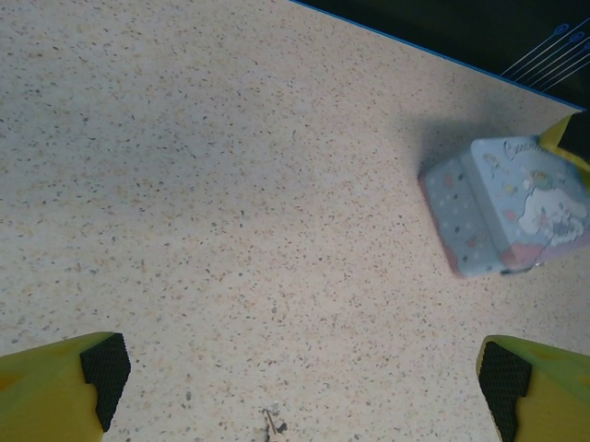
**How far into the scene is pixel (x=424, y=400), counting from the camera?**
about 12.4 inches

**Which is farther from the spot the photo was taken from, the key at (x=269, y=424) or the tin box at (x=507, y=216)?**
the tin box

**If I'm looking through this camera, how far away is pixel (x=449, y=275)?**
about 14.8 inches

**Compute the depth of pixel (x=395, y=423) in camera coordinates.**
about 11.7 inches

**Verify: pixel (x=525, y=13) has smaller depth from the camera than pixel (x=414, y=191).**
nope

